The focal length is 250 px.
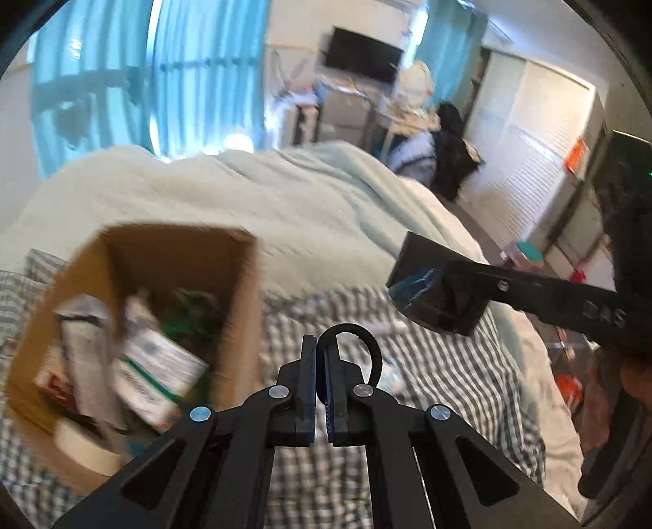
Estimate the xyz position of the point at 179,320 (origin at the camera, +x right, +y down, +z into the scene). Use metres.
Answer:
(-0.186, 0.056, 0.301)

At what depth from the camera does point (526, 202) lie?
1638 millimetres

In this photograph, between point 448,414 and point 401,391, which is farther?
point 401,391

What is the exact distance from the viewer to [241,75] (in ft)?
4.93

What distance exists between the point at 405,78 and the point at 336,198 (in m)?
2.20

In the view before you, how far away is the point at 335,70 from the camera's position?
1625 mm

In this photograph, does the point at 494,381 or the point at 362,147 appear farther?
the point at 362,147

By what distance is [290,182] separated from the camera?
0.58m

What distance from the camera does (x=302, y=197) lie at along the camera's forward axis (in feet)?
1.80

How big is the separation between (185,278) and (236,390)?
0.631 feet

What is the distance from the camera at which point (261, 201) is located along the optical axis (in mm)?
518

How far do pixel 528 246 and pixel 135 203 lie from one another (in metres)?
1.89

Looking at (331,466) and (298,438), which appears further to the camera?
(331,466)

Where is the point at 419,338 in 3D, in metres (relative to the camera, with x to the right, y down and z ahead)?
(0.165, 0.097, 0.377)

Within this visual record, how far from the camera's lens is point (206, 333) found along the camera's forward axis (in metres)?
0.30

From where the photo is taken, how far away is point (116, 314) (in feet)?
0.87

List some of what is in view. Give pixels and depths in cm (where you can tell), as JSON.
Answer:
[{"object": "checked sheet", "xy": [428, 366], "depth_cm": 34.4}, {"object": "cardboard box", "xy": [135, 326]}]

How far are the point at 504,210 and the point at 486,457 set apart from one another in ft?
8.70
